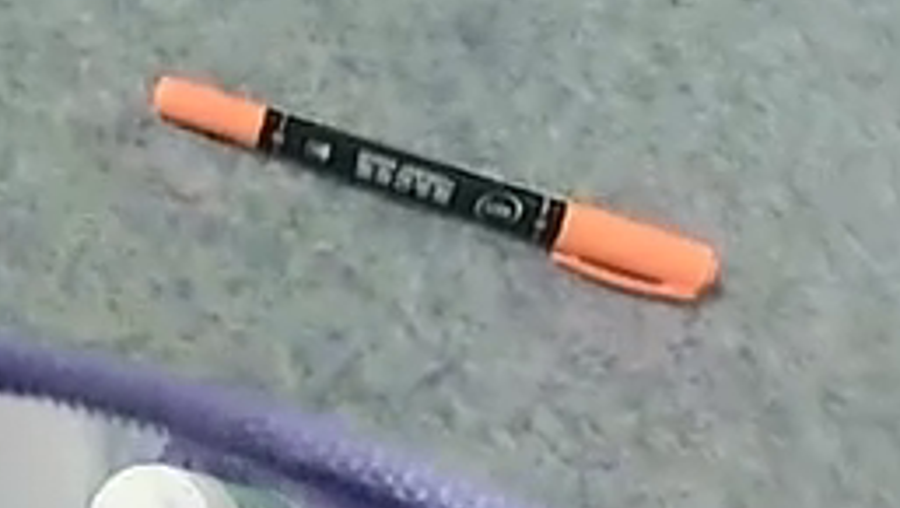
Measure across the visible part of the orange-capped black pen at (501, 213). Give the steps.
Physical size ≈ 14.3 cm
Opposite edges: (151, 102), (718, 283)
Size in pixels = √((718 - 151)² + (283 - 102)²) = 595 px
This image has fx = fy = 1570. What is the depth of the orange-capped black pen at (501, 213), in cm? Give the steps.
Distance = focal length · physical size / size in pixels = 1570 · 14.3 / 595 = 37.7 cm
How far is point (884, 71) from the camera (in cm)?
45.6
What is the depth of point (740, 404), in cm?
38.9
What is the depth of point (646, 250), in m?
0.39
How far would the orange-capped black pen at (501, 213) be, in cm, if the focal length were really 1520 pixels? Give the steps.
Distance = focal length · physical size / size in pixels = 1520 · 14.3 / 595 = 36.5 cm
